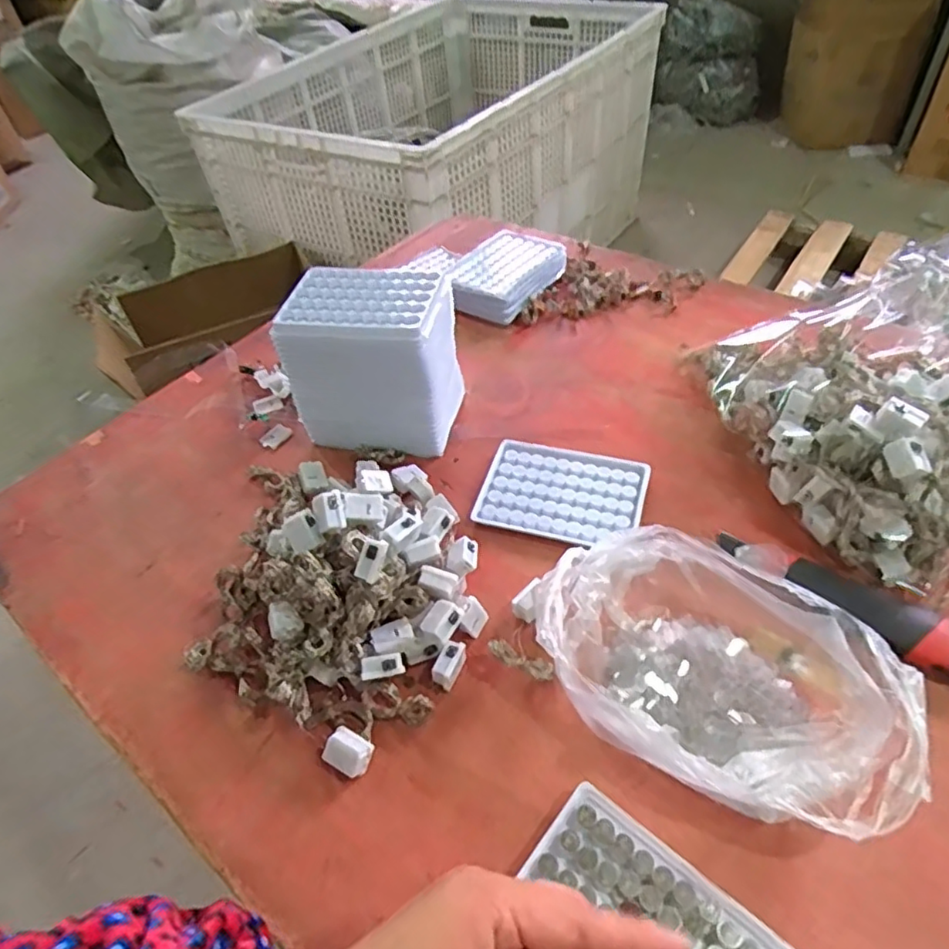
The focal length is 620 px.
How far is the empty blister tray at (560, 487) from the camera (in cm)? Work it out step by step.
Edge pixels: (485, 476), (643, 510)
Real span ≈ 13.3 cm
Apparent span = sqrt((643 - 485)^2 + (510 - 476)^2) = 162 px
Depth = focal length * real span / apparent span = 620 * 13.3 / 162 = 50.9 cm
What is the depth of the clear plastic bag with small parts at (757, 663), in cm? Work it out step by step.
Edge pixels: (536, 589), (930, 786)
Real span ≈ 26.6 cm
Apparent span = sqrt((930 - 536)^2 + (786 - 589)^2) = 441 px
Depth = focal length * real span / apparent span = 620 * 26.6 / 441 = 37.4 cm
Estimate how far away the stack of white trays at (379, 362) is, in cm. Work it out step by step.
Edge pixels: (278, 359), (458, 361)
Real span ≈ 16.0 cm
Apparent span = sqrt((458 - 278)^2 + (361 - 359)^2) = 180 px
Depth = focal length * real span / apparent span = 620 * 16.0 / 180 = 55.1 cm
